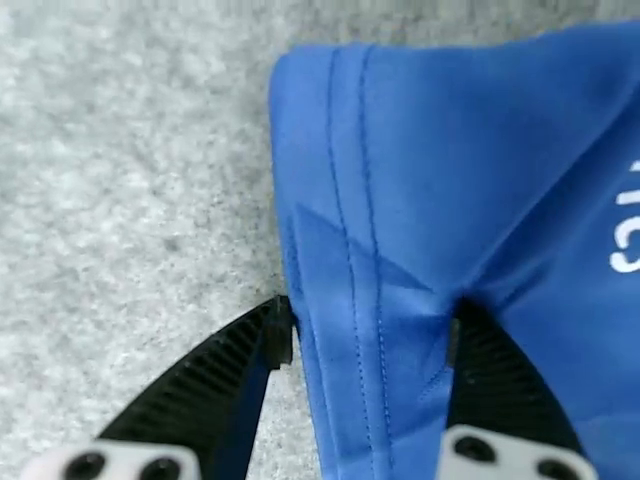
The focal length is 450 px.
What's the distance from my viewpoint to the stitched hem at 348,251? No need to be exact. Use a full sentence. Measured from the camera, the stitched hem at 348,251 is 105 mm away.
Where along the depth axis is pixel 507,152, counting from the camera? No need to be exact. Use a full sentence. Pixel 507,152 lies at roughly 95 mm from the camera.
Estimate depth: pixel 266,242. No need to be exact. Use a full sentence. Measured from the camera, pixel 266,242 is 110 mm away.
